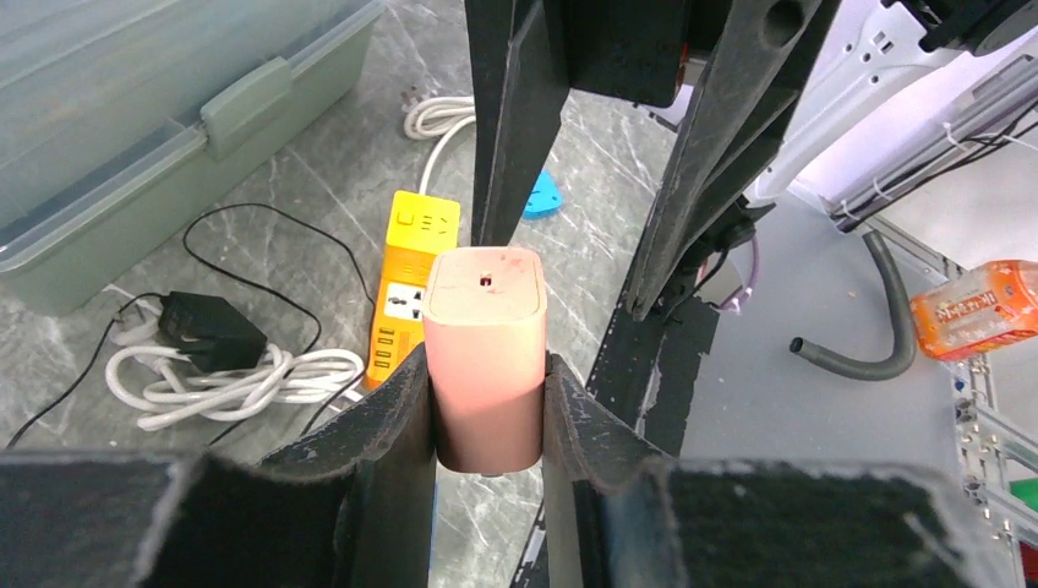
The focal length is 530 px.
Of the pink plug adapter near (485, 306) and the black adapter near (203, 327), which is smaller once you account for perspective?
The pink plug adapter.

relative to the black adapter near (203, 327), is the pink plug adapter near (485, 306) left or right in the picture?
Right.

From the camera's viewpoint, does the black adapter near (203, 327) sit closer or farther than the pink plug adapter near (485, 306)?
Farther.

